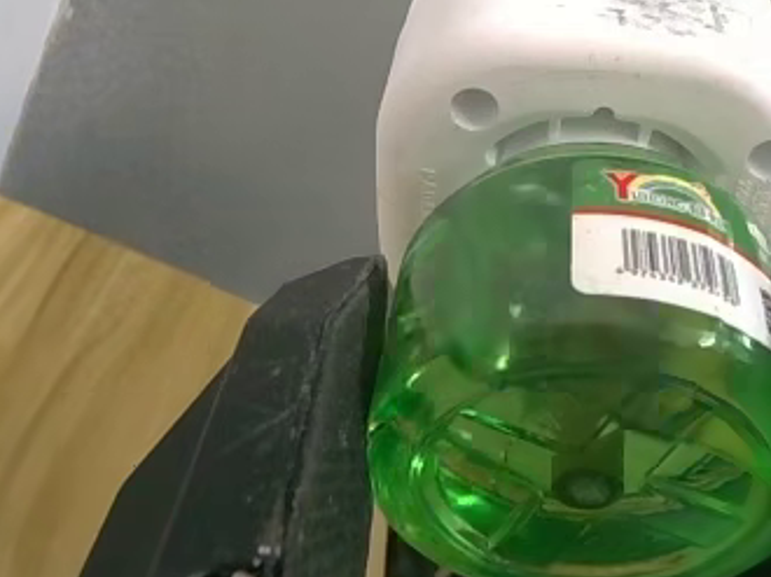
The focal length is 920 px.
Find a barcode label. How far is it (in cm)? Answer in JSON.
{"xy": [653, 253], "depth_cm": 8.2}
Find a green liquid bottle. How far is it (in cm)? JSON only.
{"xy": [594, 428], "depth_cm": 8.2}
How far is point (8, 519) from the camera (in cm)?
37.3
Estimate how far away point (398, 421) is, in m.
0.08
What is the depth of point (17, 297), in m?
0.48
